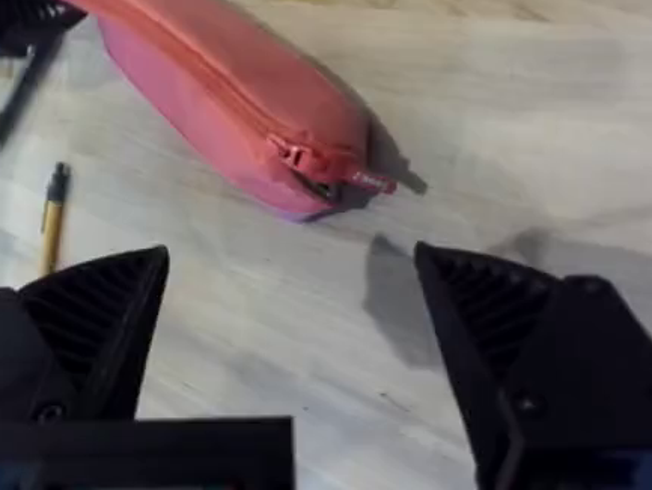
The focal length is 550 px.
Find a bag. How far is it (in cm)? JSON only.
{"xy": [267, 118], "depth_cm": 26.8}
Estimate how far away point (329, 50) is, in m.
0.342
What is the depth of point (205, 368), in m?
0.388
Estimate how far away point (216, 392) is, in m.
0.383
